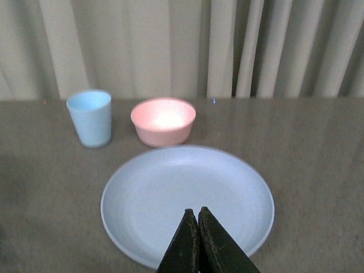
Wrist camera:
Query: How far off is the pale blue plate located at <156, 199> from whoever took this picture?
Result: 16.4 inches
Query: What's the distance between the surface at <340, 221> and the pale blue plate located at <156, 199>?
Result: 9.7 inches
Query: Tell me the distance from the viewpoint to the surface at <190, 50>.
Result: 26.5 inches
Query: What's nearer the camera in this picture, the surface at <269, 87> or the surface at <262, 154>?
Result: The surface at <262, 154>
